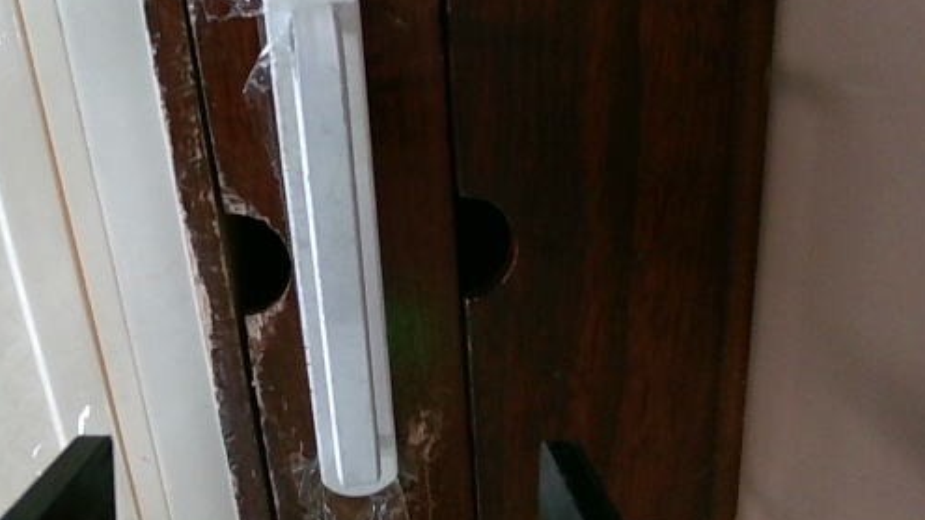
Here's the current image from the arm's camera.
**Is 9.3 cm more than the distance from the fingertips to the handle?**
yes

